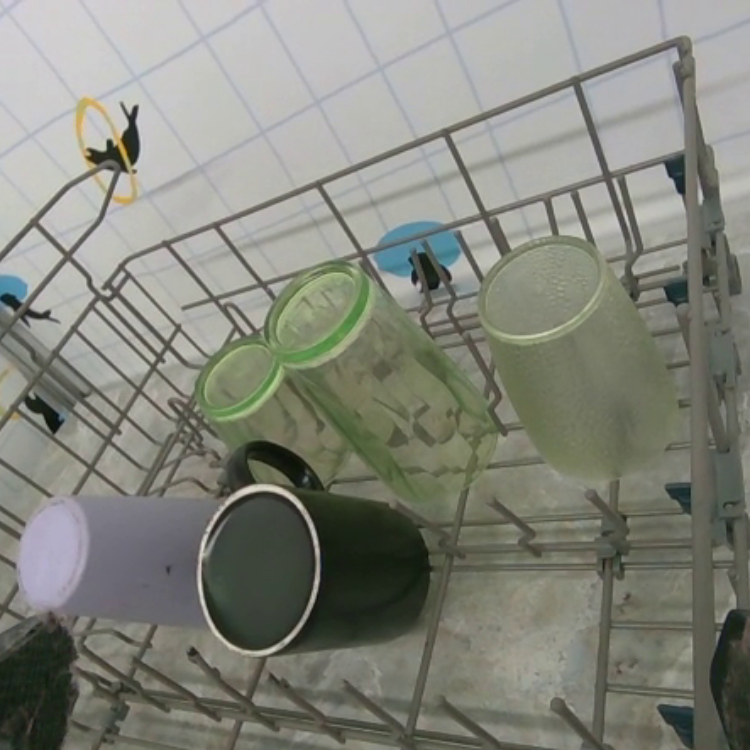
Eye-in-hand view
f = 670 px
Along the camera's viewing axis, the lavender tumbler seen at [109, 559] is 13.5 in out.
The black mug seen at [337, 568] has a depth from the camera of 11.8 in.
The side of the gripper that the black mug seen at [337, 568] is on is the left.
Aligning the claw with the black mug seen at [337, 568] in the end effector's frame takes 0.9 in to the left and 4.9 in down.
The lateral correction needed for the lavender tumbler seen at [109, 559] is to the left.
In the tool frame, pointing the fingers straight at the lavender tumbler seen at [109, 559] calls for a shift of 5.7 in to the left and 5.8 in down.
